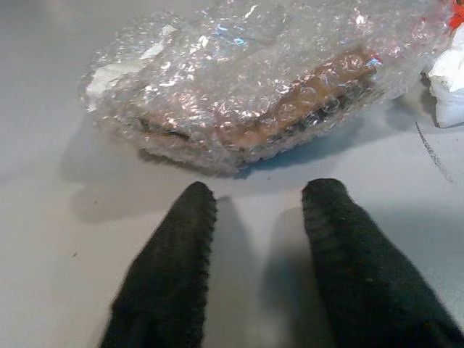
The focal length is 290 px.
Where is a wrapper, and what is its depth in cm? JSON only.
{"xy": [218, 90], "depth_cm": 9.3}
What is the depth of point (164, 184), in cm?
12.0
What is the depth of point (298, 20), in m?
0.10
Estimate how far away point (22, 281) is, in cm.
9.7
